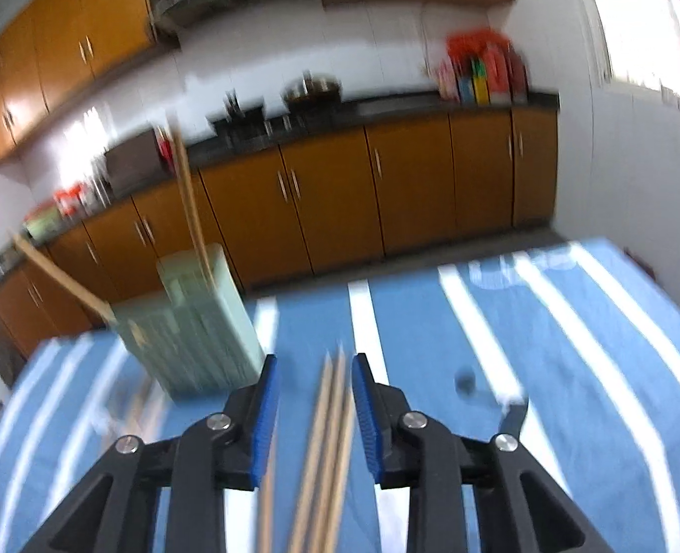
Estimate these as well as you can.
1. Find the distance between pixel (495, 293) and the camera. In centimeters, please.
38.1 centimeters, roughly.
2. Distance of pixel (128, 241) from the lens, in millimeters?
That's 1303 millimeters.
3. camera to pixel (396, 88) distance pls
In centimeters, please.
Maybe 162.0 centimeters.
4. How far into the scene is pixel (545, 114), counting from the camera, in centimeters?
Depth: 123.6 centimeters.
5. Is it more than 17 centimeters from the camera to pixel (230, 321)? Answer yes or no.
yes
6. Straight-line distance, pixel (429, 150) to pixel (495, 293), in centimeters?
Straight line: 113.2 centimeters.
